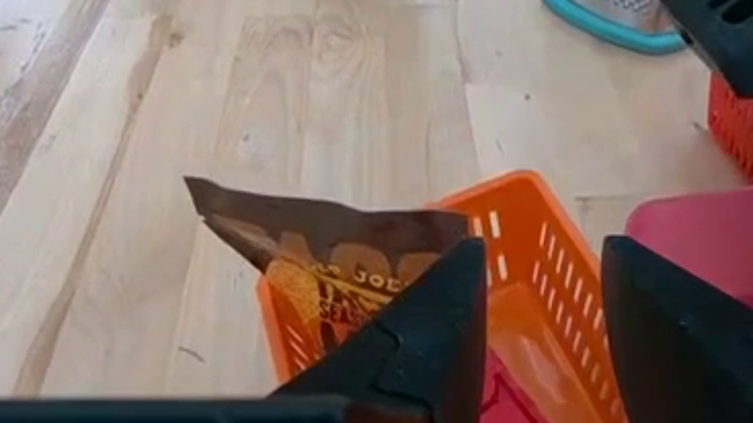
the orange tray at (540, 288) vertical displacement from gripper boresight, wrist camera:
down: 96 mm
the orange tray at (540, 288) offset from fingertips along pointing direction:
144 mm
